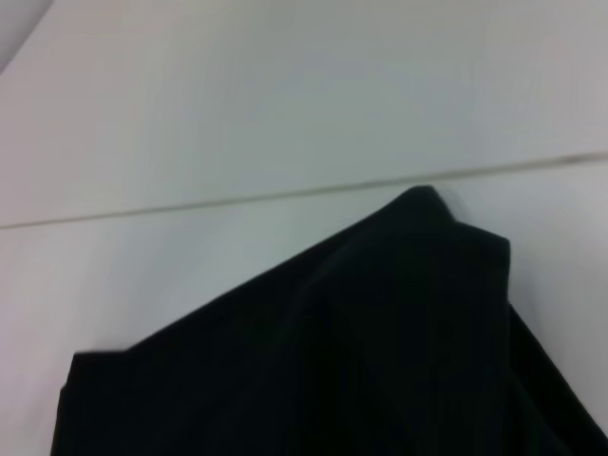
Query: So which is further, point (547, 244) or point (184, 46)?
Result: Point (184, 46).
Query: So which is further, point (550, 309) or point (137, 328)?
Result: Point (137, 328).
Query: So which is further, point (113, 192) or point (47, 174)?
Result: Point (47, 174).
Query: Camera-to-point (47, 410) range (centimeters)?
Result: ~36.6 centimetres.
